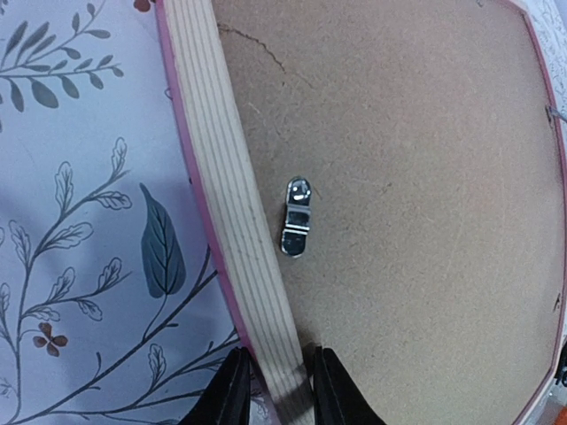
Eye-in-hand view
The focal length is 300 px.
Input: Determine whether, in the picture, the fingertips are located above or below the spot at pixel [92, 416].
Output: Above.
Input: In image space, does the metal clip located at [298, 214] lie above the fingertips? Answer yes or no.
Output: Yes.
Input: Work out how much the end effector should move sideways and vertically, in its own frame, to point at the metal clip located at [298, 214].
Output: 0.5 centimeters right, 4.7 centimeters up.
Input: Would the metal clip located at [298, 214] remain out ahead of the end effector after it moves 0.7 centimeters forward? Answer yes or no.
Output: Yes.
